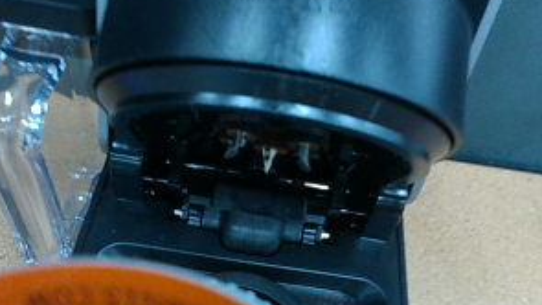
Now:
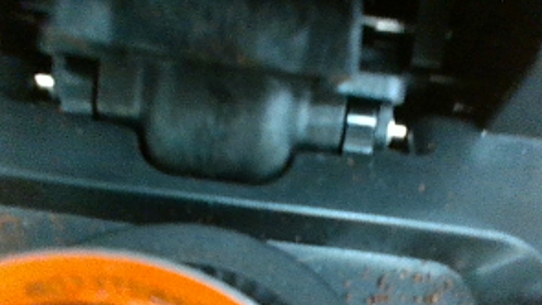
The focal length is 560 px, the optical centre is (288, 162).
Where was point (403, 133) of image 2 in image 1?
[328, 236]
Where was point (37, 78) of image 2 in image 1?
[175, 210]
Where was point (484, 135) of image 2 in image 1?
[361, 238]
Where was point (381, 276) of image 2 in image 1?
[317, 296]
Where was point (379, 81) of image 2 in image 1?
[316, 217]
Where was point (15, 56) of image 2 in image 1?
[165, 200]
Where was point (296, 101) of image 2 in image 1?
[283, 223]
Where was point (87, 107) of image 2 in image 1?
[198, 223]
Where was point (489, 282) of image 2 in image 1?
[361, 299]
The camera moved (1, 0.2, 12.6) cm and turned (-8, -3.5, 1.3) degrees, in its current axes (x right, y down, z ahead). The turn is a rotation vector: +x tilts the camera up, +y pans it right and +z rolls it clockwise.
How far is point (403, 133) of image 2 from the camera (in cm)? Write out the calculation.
Match in image 1: (328, 236)
Lens distortion: small
With the camera's turn undone = (328, 236) rotated by (8, 3.5, -1.3) degrees = (363, 156)
Disparity in x = 363 - 403 = -40 px
Pixels from centre = 363 - 288 = 75 px
Depth = (focal length * move right - pixels from centre * move ahead) / disparity = (560 * 1 - 75 * 12.6) / (-40) = (560 - 945) / (-40) = -385 / (-40) = 9.6 cm
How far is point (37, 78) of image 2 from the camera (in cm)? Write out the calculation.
Match in image 1: (175, 210)
Lens distortion: small
With the camera's turn undone = (175, 210) rotated by (8, 3.5, -1.3) degrees = (211, 134)
Disparity in x = 211 - 37 = 174 px
Pixels from centre = 211 - 288 = -77 px
Depth = (focal length * move right - pixels from centre * move ahead) / disparity = (560 * 1 - (-77) * 12.6) / 174 = (560 - (-970.2)) / 174 = 1530.2 / 174 = 8.8 cm
